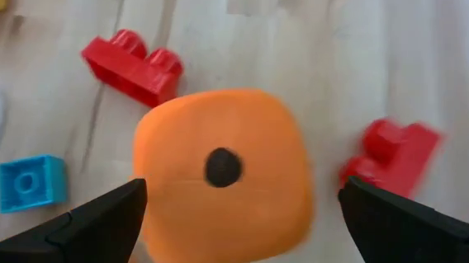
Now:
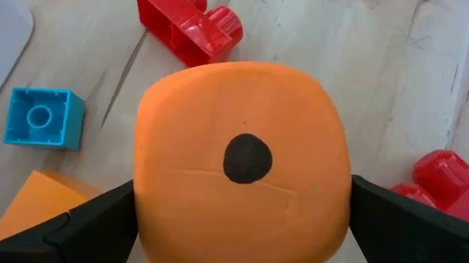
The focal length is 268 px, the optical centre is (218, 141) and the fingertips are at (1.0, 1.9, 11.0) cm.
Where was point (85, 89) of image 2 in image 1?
[60, 148]
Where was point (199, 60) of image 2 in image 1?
[152, 97]
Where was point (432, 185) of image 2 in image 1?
[375, 151]
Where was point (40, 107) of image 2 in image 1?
[25, 175]
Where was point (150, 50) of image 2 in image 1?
[110, 99]
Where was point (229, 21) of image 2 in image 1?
[167, 61]
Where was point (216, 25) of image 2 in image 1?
[157, 66]
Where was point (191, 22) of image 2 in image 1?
[135, 70]
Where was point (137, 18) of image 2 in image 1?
[92, 77]
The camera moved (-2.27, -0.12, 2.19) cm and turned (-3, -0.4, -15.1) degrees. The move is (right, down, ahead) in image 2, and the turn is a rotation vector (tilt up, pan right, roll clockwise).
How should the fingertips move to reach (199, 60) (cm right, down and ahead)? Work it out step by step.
Match in image 1: (152, 97)
Lens distortion: small
Corrected for the turn = (152, 97) rotated by (3, 0.4, 15.1) degrees = (169, 67)
Disparity in x = 169 - 199 = -30 px
Pixels from centre = 169 - 218 = -49 px
Depth = (focal length * move right - pixels from centre * move ahead) / disparity = (268 * (-2.27) - (-49) * 2.19) / (-30) = (-608.36 - (-107.31)) / (-30) = -501.05 / (-30) = 16.7 cm
Right of the camera = (x - centre x) * depth / focal length = (199 - 218) * 16.7 / 268 = -1.2 cm
Down from the camera = (y - centre y) * depth / focal length = (60 - 141) * 16.7 / 268 = -5.0 cm
From the fingertips = (right, down, depth) - fingertips = (-1.2, -5.0, 16.7) - (1.0, 1.9, 11.0) = (-2.2, -6.9, 5.7) cm
Between the fingers? no
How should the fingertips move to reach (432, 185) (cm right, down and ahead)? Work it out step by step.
Match in image 1: (375, 151)
Lens distortion: small
Corrected for the turn = (375, 151) rotated by (3, 0.4, 15.1) degrees = (371, 178)
Disparity in x = 371 - 432 = -61 px
Pixels from centre = 371 - 218 = 153 px
Depth = (focal length * move right - pixels from centre * move ahead) / disparity = (268 * (-2.27) - 153 * 2.19) / (-61) = (-608.36 - 335.07) / (-61) = -943.43 / (-61) = 15.5 cm
Right of the camera = (x - centre x) * depth / focal length = (432 - 218) * 15.5 / 268 = 12.4 cm
Down from the camera = (y - centre y) * depth / focal length = (185 - 141) * 15.5 / 268 = 2.5 cm
From the fingertips = (right, down, depth) - fingertips = (12.4, 2.5, 15.5) - (1.0, 1.9, 11.0) = (11.4, 0.6, 4.5) cm
Between the fingers? no
